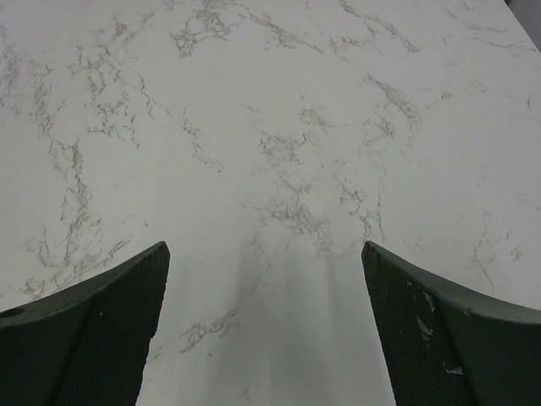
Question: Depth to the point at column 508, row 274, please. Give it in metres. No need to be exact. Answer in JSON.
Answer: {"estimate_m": 0.21}

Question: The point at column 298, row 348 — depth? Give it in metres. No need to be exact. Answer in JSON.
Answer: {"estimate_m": 0.19}

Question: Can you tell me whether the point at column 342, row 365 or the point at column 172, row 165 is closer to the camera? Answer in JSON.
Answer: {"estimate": "point at column 342, row 365"}

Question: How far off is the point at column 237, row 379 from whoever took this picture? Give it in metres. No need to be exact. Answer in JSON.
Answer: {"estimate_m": 0.18}

